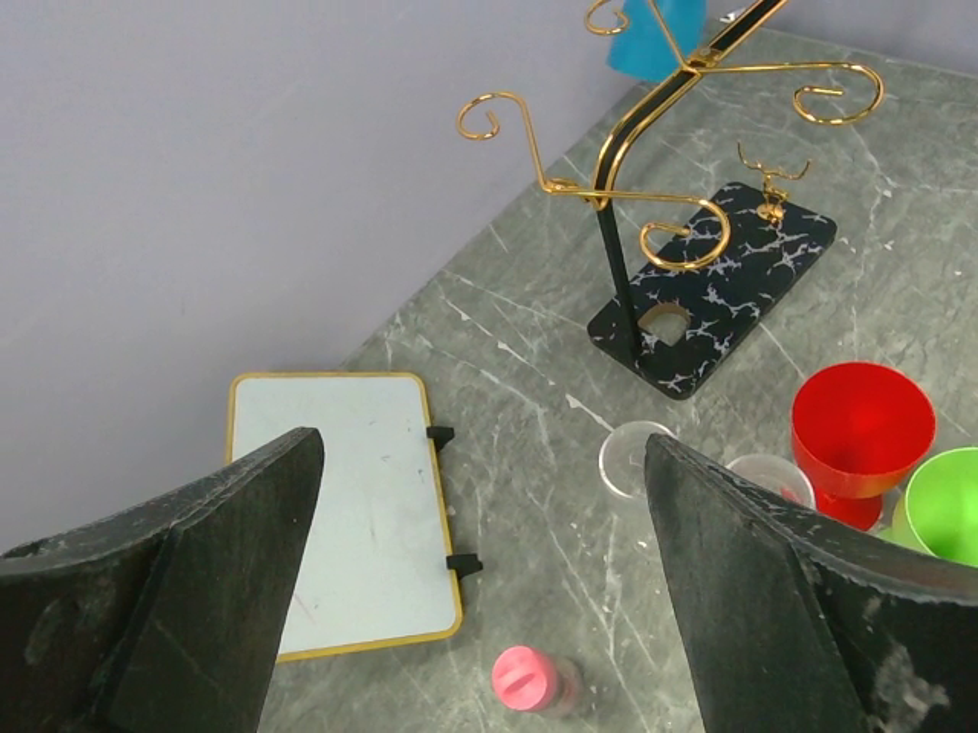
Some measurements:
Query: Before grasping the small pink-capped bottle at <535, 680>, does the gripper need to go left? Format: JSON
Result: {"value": false}
